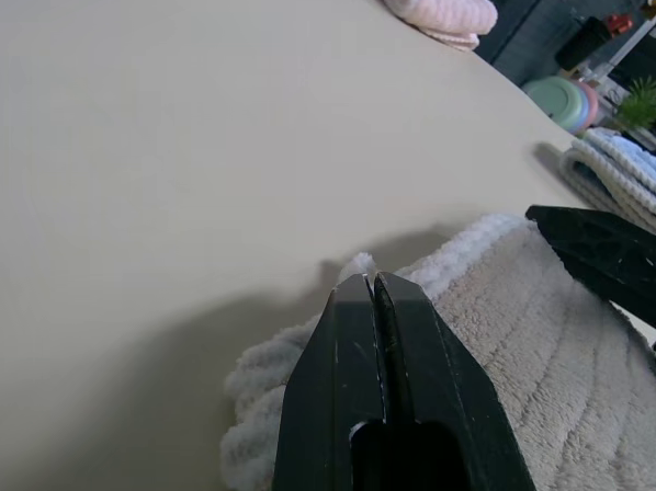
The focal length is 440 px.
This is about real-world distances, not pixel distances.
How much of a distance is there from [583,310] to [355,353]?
0.113 m

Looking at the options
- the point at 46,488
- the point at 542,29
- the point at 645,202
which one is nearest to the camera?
the point at 46,488

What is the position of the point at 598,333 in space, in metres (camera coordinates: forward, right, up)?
(0.140, 0.089, -0.029)

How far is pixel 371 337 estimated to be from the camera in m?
0.071

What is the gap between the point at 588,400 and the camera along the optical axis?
0.112m

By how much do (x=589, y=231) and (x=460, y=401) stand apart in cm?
12.6

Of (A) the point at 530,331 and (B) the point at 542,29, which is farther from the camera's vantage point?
(B) the point at 542,29

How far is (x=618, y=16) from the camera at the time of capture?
1091 millimetres

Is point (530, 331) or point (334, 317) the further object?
point (530, 331)

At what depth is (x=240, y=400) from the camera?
0.082 meters

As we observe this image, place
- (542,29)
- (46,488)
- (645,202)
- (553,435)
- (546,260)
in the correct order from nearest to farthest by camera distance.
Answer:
(46,488)
(553,435)
(546,260)
(645,202)
(542,29)

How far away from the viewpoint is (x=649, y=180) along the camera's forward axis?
0.345 m

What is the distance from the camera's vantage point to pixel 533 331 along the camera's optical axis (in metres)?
0.121

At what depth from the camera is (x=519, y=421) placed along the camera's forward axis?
9.5 cm

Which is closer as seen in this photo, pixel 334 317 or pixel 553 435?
pixel 334 317

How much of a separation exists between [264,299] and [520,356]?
67 mm

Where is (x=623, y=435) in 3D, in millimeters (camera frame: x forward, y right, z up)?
(109, 76, -49)

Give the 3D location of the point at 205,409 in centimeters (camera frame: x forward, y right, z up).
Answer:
(8.1, -2.3, -3.1)

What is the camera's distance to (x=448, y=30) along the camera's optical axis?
20.90 inches

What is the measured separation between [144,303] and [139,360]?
0.014 metres

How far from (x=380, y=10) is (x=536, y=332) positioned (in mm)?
474

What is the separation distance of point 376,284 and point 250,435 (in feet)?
0.126

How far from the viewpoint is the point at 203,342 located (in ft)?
0.304
